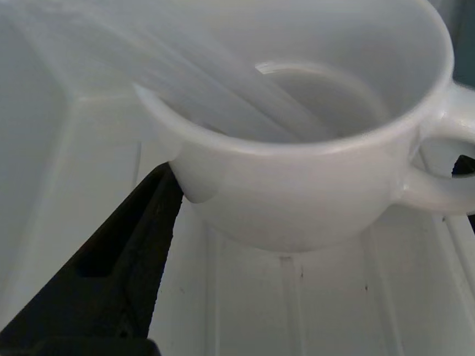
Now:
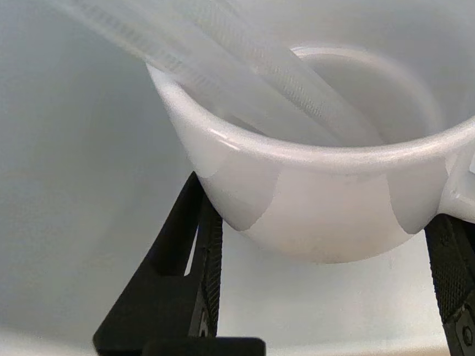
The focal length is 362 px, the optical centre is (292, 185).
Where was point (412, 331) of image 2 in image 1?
out of view
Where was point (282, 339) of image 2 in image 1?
out of view
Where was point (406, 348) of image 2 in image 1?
out of view
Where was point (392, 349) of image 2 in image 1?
out of view
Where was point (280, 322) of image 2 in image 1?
out of view
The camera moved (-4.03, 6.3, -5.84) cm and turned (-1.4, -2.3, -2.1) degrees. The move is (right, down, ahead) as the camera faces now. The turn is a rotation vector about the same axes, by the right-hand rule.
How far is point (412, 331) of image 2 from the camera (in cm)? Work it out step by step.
In image 1: out of view, so can't triangulate
Depth by eye ~ 14.6 cm
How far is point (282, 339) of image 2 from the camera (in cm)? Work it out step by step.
In image 1: out of view, so can't triangulate
Depth by eye ~ 14.7 cm
